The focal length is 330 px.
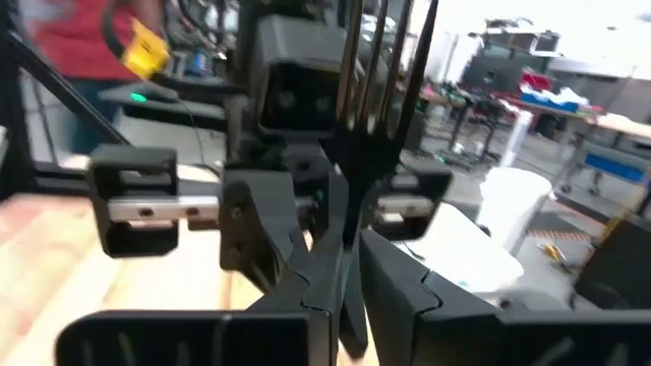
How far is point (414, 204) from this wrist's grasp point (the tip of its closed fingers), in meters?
0.10

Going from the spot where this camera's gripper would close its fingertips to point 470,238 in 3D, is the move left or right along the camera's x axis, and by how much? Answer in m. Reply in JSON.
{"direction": "right", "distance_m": 0.228}

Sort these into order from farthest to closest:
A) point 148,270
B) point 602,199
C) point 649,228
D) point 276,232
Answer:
point 602,199 > point 649,228 > point 148,270 > point 276,232

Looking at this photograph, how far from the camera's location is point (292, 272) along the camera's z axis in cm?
7.3

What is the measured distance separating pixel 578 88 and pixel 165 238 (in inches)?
215.49

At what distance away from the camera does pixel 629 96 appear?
3.62m

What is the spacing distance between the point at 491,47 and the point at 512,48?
0.830ft

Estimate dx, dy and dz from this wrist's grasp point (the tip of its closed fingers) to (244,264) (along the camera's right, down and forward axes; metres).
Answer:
(-0.049, 0.021, 0.052)

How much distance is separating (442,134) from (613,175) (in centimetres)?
202.0

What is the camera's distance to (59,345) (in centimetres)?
3.5

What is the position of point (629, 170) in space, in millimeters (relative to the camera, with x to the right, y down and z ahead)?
(3038, -139, 3248)

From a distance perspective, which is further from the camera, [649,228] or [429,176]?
[649,228]

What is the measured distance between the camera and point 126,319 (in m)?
0.04

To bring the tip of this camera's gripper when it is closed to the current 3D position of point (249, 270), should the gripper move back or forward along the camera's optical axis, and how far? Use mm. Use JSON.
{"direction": "forward", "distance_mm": 51}

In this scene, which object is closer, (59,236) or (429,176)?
(429,176)

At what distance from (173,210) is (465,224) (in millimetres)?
503

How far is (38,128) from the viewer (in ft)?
1.69

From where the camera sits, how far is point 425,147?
4642 mm

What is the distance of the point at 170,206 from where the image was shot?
15.4 centimetres

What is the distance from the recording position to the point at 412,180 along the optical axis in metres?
0.19

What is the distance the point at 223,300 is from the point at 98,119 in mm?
340

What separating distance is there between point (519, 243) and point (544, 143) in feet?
10.40

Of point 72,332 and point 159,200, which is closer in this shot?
point 72,332

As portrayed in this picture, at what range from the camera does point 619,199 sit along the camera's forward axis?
141.43 inches

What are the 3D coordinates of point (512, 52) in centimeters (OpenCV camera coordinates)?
(255.2, -178.4, 442.3)

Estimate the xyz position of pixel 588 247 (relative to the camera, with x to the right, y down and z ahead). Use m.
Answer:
(2.178, 0.520, 2.684)

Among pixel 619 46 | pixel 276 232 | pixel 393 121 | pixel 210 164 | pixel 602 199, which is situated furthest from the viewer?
pixel 619 46
